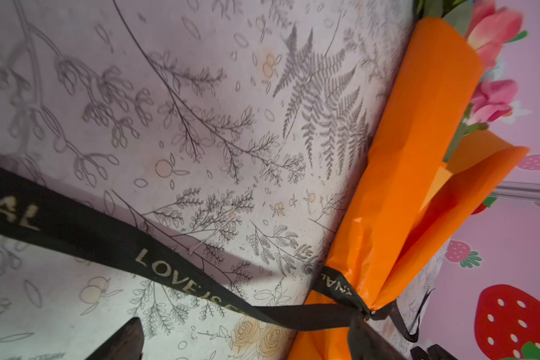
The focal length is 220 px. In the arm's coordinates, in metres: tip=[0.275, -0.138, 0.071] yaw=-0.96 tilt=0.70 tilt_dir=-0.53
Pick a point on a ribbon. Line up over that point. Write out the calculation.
Ribbon: at (180, 279)
Where the gripper would land: (195, 281)
Gap right in the picture: about -0.009 m
Gap up in the picture: about 0.003 m
Picture right, in the arm's axes = (cos(yaw), sin(yaw)) = (cos(-0.96), sin(-0.96)) = (0.574, -0.819)
Picture up, in the arm's axes = (-sin(yaw), cos(yaw)) = (0.819, 0.574)
Move = gap right * picture right + gap up * picture up = -0.009 * (0.574, -0.819) + 0.003 * (0.819, 0.574) = (-0.003, 0.009) m
Target = tip + move = (0.275, -0.138) + (-0.003, 0.009) = (0.272, -0.129) m
Distance to move = sqrt((-0.003)^2 + 0.009^2) = 0.009 m
Lined up to begin with (within 0.02 m)? 0.009 < 0.02, so yes
